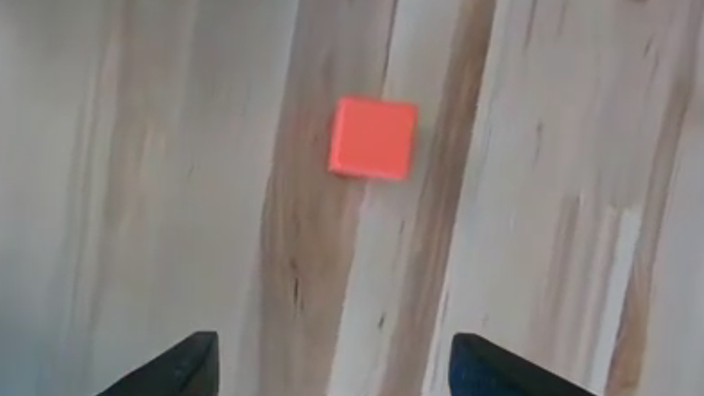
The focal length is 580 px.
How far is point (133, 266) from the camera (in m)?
0.26
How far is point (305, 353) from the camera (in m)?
0.27
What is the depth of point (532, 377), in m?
0.09
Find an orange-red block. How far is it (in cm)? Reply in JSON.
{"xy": [373, 129], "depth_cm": 23.6}
